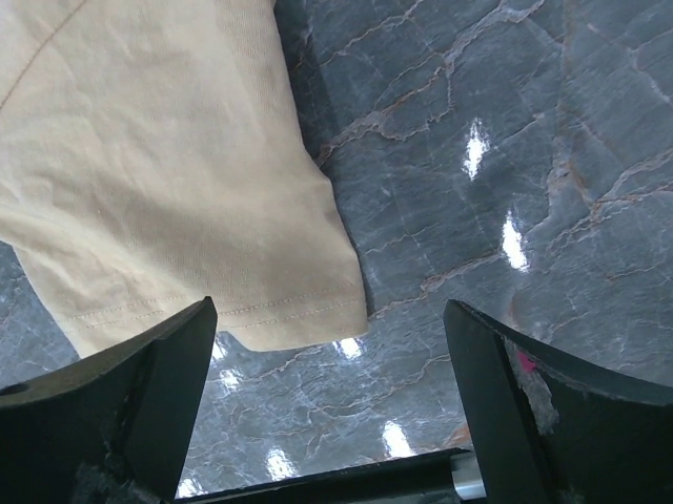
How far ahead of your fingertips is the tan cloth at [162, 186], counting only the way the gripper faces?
2.5 in

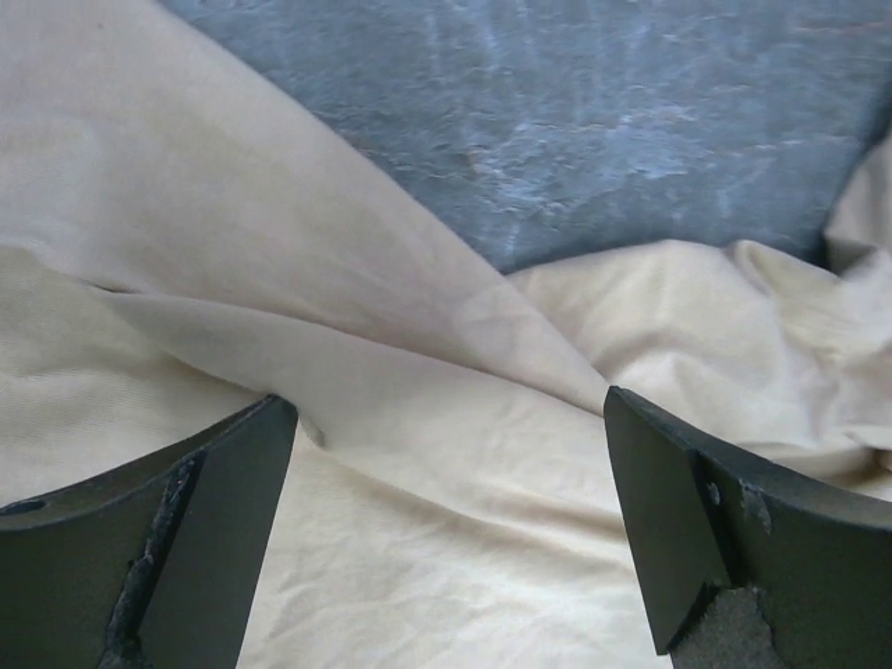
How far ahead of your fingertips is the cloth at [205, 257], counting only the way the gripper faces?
1.7 in

